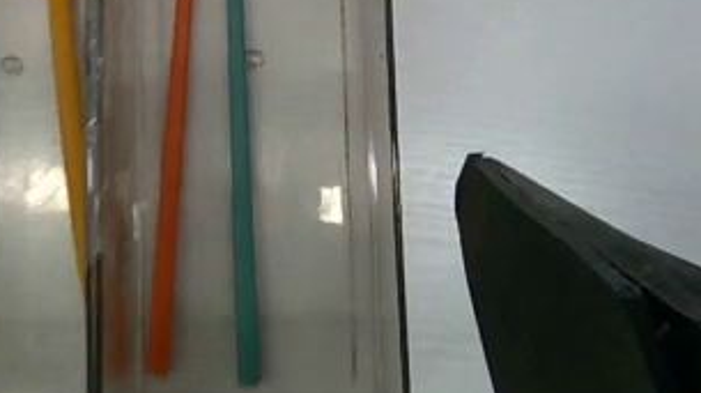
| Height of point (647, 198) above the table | 0mm |
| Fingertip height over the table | 145mm |
